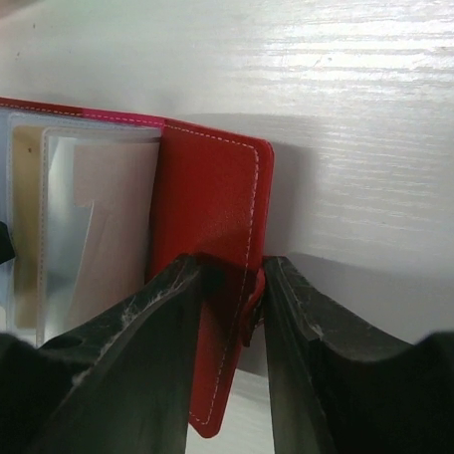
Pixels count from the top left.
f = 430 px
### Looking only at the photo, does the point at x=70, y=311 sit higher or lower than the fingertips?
In the photo, the point at x=70, y=311 appears lower than the fingertips.

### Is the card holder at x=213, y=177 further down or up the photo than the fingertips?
In the photo, the card holder at x=213, y=177 appears further up.

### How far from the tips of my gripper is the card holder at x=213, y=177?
Close to 3.1cm.

